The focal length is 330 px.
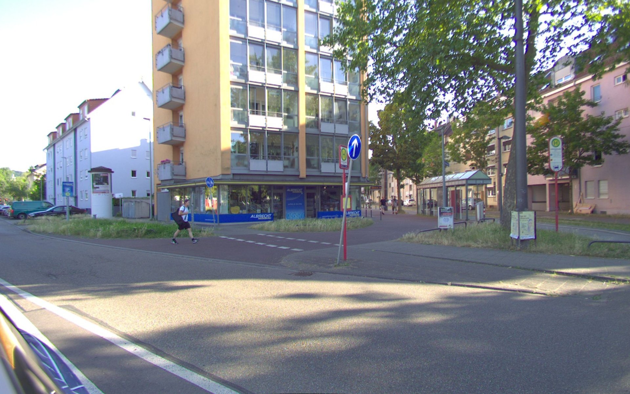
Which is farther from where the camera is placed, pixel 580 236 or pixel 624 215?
pixel 624 215

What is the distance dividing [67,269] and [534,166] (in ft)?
112

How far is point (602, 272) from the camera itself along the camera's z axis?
267 inches

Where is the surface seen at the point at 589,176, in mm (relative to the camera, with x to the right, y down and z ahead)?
(25176, -1715, 29471)

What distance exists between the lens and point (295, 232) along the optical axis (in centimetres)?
1682

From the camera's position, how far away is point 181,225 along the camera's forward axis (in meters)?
12.7

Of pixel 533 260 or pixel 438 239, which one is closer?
pixel 533 260

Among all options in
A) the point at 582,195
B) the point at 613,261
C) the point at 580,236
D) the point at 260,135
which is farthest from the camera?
the point at 582,195

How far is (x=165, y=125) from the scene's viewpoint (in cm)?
2679

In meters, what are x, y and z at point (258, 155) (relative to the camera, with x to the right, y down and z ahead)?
(-3.51, -2.67, 22.38)

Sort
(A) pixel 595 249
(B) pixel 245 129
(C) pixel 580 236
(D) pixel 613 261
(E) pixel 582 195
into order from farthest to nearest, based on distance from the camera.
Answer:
(E) pixel 582 195
(B) pixel 245 129
(C) pixel 580 236
(A) pixel 595 249
(D) pixel 613 261

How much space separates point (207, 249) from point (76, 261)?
3737 mm

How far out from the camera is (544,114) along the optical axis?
27.3 metres

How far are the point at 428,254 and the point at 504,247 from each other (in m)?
2.95

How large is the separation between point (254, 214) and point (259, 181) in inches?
93.4

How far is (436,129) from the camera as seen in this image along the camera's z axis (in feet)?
46.8

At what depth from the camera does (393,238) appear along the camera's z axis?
44.5ft

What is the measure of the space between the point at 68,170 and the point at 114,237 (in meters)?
47.7

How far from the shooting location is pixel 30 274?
7.34 metres

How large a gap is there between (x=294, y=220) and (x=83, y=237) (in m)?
10.6

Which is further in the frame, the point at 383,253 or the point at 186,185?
the point at 186,185

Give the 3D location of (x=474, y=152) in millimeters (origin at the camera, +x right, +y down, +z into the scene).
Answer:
(22622, -5800, 45104)

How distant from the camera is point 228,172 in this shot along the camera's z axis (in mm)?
19816
